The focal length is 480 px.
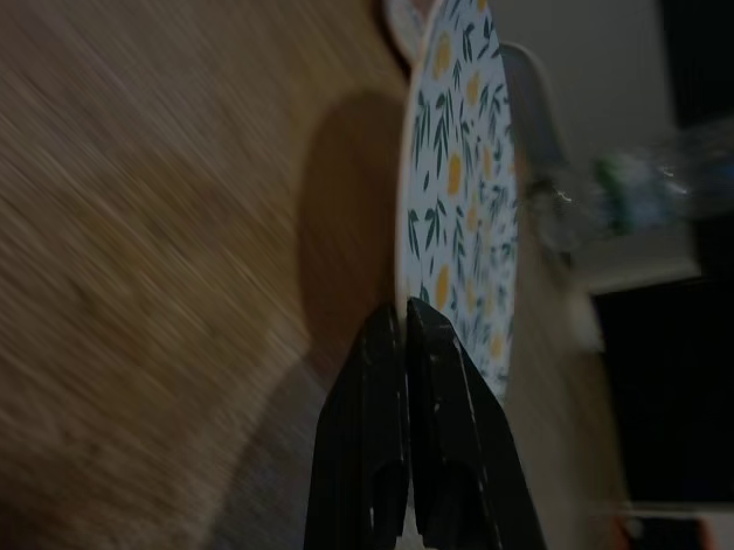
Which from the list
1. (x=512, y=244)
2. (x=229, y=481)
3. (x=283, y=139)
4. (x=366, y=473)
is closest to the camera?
(x=366, y=473)

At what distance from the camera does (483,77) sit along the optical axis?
19.4 centimetres

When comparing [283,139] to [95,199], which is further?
[283,139]

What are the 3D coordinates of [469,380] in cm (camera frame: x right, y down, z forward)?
(1.7, 1.8, 8.0)

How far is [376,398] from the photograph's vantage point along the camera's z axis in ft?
0.251

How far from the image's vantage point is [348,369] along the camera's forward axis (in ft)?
0.276

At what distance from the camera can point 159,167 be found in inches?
3.67

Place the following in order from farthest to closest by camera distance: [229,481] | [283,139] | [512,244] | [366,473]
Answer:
[512,244], [283,139], [229,481], [366,473]

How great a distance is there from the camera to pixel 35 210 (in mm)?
73

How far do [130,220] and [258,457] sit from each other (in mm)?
54

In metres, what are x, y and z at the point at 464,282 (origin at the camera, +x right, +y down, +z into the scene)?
(0.040, 0.003, 0.193)

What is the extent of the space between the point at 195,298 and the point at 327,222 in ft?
0.203

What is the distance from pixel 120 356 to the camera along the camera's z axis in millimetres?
80

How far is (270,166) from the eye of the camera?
12.6cm

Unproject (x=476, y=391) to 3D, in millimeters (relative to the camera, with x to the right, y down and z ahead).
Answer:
(18, 19, 78)

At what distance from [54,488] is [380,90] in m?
0.195

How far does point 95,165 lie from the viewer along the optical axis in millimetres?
82

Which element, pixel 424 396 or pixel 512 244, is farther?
pixel 512 244

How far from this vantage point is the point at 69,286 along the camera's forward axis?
7.6 cm

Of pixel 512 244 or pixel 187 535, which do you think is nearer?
pixel 187 535

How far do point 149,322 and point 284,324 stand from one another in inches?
1.40

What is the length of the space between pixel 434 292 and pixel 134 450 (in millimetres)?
93

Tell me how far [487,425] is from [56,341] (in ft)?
0.224
